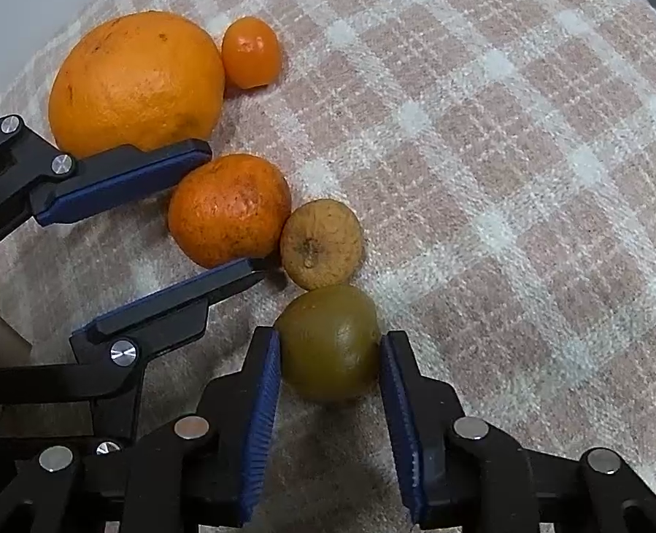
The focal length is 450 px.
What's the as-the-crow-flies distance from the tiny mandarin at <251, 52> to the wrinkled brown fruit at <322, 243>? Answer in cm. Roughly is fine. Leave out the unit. 8
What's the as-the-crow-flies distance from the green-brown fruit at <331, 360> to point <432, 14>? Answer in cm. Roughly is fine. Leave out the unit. 13
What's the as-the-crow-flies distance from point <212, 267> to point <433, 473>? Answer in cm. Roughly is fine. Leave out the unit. 9
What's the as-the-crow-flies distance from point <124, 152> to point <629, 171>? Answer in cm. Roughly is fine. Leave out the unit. 16
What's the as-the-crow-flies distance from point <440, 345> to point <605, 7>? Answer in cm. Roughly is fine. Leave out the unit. 15
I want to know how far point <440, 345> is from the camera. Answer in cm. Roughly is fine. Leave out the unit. 13
